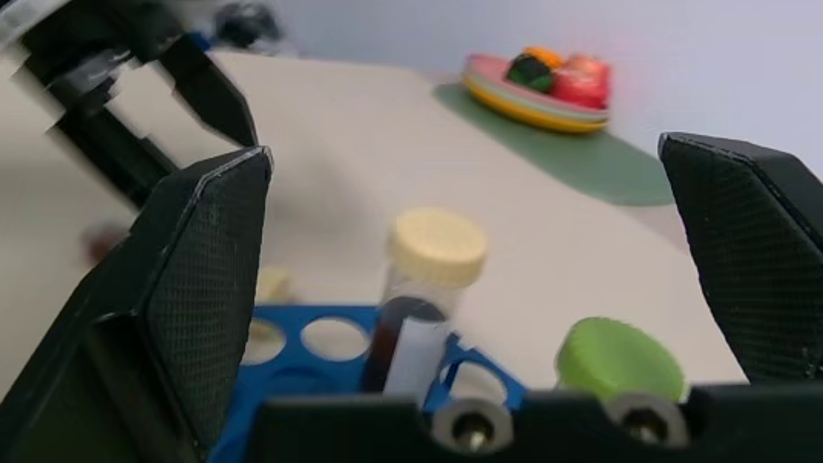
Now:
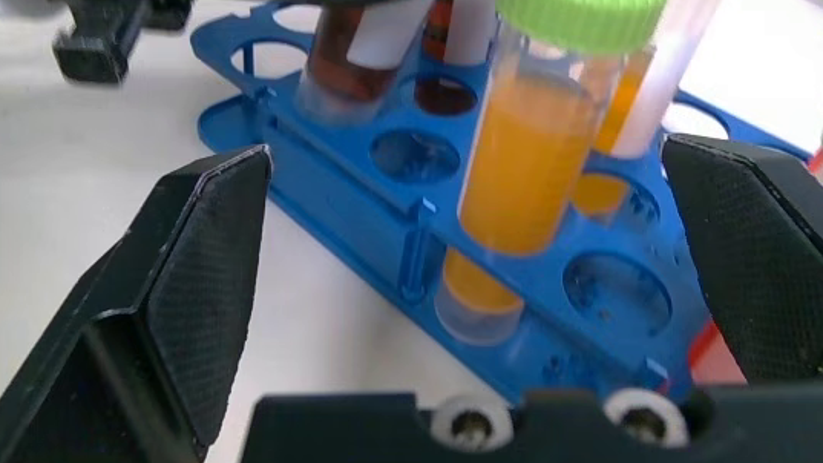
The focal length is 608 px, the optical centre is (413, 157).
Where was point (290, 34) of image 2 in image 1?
hidden
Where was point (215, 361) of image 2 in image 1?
on the gripper
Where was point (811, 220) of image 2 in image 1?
on the gripper
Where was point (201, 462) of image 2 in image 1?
on the gripper
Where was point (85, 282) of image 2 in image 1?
on the gripper
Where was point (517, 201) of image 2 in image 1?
out of view
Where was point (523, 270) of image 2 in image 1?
out of view
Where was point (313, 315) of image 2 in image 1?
out of view
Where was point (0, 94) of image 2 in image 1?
out of view
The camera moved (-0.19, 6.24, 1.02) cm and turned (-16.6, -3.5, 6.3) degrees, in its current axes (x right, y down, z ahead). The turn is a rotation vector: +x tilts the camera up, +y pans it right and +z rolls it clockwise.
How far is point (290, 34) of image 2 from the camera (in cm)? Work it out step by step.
Match in image 1: hidden, so can't triangulate
Depth ~ 23.1 cm
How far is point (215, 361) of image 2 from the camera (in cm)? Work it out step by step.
Match in image 1: it moves with the camera, so can't triangulate
Depth ~ 7.6 cm
